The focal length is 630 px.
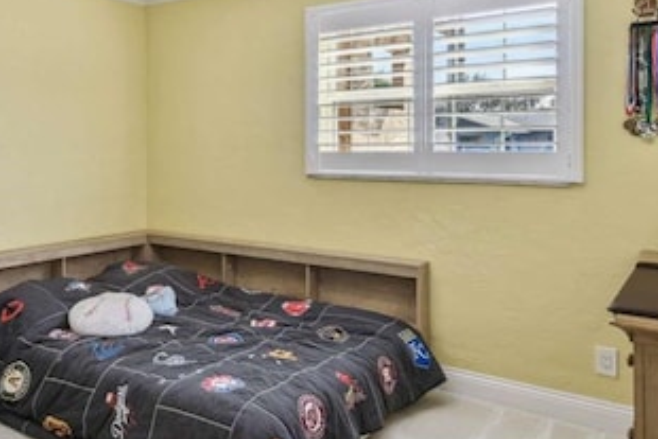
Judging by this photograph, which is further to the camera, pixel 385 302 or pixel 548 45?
pixel 385 302

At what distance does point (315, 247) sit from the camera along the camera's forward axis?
150 inches

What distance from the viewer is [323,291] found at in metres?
3.79

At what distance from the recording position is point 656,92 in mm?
2848

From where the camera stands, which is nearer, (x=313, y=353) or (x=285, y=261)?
(x=313, y=353)

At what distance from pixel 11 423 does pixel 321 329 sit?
4.89ft

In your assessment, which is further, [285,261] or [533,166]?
[285,261]

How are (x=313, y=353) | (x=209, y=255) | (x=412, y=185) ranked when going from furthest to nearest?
(x=209, y=255), (x=412, y=185), (x=313, y=353)

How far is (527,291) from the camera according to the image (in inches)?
128

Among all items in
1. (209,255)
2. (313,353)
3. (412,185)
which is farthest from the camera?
(209,255)

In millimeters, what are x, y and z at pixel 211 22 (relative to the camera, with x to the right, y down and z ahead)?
(-784, -1310, 4004)

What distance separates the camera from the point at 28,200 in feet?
11.6

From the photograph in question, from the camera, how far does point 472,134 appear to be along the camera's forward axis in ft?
10.7

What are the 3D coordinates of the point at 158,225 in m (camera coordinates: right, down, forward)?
(-1.22, 0.04, 4.40)

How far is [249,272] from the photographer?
13.2 ft

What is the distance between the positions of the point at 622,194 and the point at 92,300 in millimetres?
2507

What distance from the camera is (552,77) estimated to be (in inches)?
120

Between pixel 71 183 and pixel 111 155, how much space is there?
386mm

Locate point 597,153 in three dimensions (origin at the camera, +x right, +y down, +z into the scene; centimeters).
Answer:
(117, -31, 301)

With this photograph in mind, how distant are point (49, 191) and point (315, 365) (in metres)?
2.02

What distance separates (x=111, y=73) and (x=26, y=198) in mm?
1053

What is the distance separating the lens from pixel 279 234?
12.9 feet

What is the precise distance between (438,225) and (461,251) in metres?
0.17
